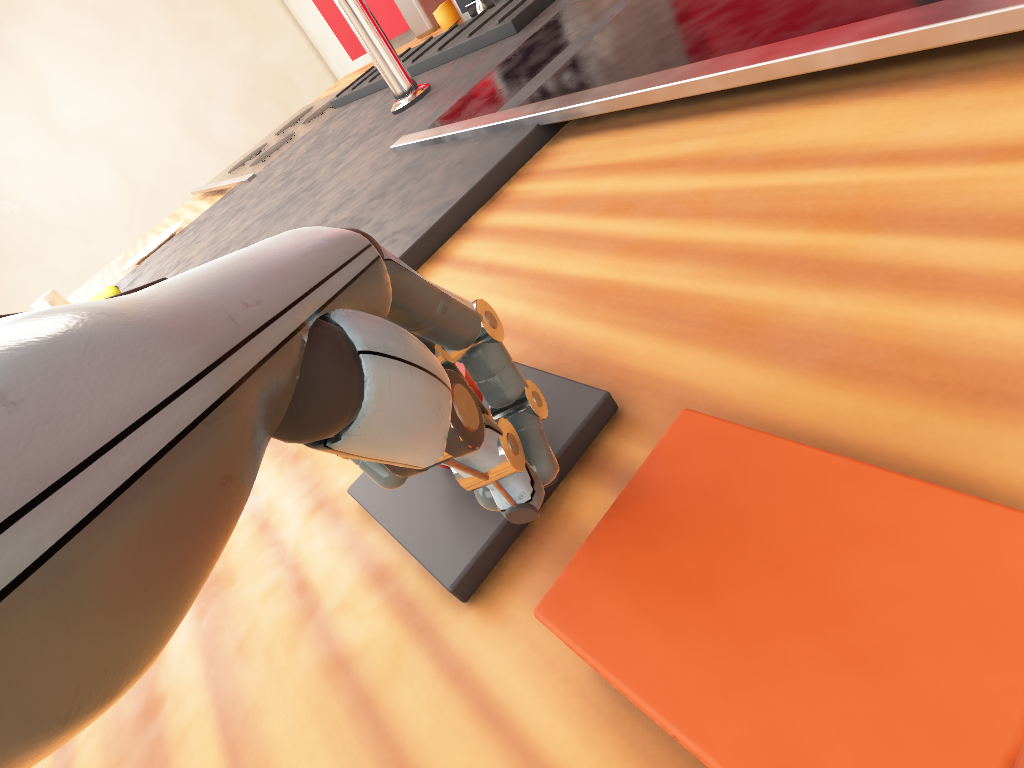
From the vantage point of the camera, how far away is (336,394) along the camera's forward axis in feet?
0.341

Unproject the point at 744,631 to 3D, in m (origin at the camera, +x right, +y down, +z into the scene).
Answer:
(0.059, 0.063, 0.145)

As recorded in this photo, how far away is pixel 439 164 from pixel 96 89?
319.7 cm

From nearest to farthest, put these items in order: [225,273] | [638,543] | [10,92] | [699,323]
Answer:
[225,273] → [638,543] → [699,323] → [10,92]

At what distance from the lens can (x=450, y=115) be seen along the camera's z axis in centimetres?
84.2

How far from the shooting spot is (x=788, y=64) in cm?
38.8

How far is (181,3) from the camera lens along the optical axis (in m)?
2.984

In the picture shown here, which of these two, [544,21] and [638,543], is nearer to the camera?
[638,543]

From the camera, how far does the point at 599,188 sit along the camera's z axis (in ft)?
1.544

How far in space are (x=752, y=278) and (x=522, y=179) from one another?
1.094ft

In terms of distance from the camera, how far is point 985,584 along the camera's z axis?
0.415 feet

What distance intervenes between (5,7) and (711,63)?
11.842ft

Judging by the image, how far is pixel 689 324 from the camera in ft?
0.994

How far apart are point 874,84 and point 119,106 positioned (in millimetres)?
3633

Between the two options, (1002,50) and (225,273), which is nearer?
(225,273)

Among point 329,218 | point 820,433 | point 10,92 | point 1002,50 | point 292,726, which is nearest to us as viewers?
point 820,433

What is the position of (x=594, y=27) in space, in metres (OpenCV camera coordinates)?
(0.110, -0.477, 0.758)

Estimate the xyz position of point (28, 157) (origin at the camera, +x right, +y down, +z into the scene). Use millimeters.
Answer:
(-2358, -1105, 2763)

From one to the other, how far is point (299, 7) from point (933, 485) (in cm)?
396.1

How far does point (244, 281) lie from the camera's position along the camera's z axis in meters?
0.095

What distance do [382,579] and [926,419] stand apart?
9.79 inches

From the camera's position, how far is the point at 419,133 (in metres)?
0.818

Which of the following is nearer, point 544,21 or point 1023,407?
point 1023,407
